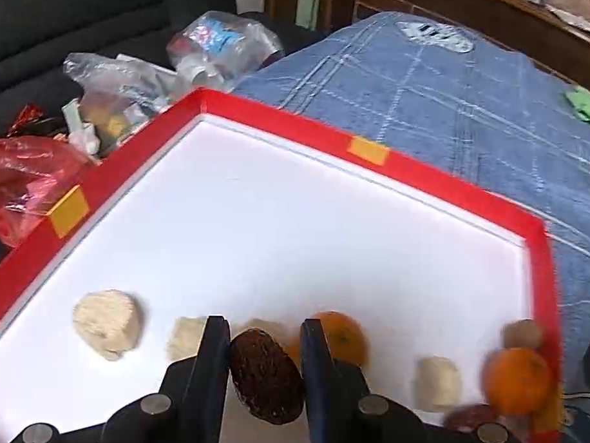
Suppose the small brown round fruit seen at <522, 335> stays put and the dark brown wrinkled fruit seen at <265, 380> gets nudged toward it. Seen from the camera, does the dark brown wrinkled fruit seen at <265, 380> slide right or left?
right
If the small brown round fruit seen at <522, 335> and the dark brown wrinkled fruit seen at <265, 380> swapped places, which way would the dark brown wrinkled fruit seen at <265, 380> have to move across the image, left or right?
right
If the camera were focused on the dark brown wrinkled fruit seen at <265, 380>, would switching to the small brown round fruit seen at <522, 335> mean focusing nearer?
no
